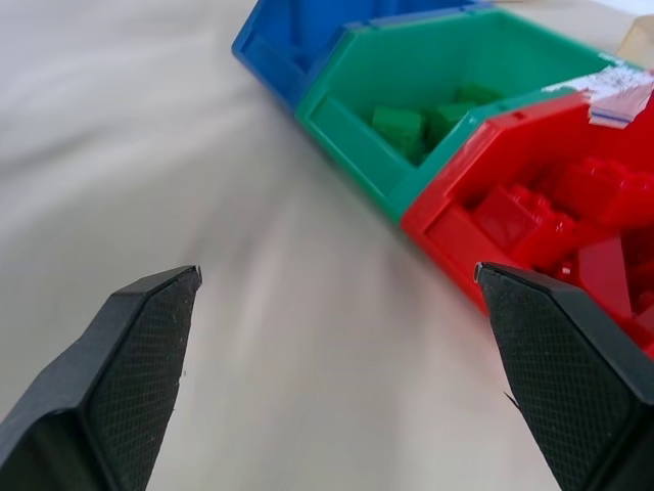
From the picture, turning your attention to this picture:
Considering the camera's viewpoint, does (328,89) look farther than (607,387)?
Yes

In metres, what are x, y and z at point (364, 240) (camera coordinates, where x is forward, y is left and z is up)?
(0.242, -0.026, 0.002)

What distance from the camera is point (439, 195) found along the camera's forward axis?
0.648 feet

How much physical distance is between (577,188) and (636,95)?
8.5 cm

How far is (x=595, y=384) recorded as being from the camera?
6.1 centimetres

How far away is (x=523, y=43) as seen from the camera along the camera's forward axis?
29.4 cm

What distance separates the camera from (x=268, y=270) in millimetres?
222

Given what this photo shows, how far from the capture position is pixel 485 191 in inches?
8.32

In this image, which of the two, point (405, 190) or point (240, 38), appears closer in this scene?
point (405, 190)

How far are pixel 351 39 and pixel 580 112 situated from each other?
5.47 inches

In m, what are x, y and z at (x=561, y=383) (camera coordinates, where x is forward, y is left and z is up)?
(0.068, -0.041, -0.024)

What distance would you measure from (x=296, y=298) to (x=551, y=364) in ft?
0.503

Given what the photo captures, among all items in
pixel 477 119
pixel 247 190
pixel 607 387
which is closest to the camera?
pixel 607 387

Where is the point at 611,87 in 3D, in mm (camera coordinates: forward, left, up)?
(229, -167, 90)

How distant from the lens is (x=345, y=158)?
0.805 feet

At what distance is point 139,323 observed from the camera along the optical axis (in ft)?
0.221

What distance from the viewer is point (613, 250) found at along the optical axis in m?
0.193

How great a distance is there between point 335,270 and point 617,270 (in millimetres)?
137

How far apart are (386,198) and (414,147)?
0.239 ft

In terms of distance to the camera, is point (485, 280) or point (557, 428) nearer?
point (557, 428)

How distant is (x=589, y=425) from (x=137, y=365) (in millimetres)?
72

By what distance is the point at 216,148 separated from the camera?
28.8 centimetres

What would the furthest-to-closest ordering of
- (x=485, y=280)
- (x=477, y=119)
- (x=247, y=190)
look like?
(x=247, y=190) > (x=477, y=119) > (x=485, y=280)
